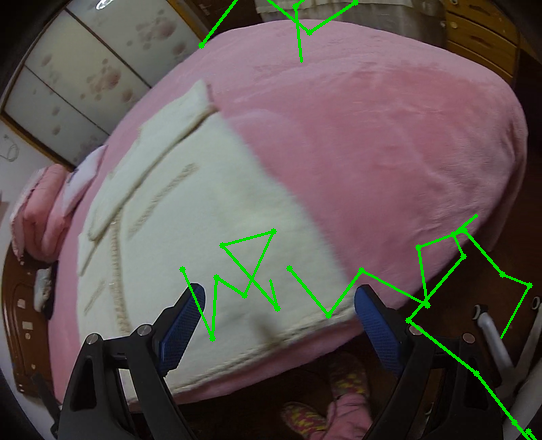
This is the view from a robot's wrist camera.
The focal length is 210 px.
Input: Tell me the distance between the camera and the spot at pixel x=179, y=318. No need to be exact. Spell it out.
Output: Eighty-one millimetres.
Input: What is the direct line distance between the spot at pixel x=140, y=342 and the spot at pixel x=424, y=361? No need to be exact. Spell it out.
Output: One hundred six millimetres.
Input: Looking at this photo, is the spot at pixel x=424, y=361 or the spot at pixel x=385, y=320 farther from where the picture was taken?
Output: The spot at pixel x=385, y=320.
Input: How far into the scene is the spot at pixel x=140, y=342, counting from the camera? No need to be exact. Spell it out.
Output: Fifty-nine millimetres.
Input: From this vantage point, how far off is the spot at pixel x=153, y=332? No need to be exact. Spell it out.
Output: Sixty-eight millimetres.
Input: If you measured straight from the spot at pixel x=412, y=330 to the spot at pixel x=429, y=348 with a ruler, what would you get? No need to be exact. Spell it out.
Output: Fourteen millimetres.
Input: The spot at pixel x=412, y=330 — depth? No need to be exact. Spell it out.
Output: Sixty-four millimetres.
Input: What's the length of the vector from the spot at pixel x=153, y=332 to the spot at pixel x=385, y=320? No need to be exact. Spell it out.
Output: One hundred one millimetres.
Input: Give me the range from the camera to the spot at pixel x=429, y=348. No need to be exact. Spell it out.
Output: Fifty-one millimetres.
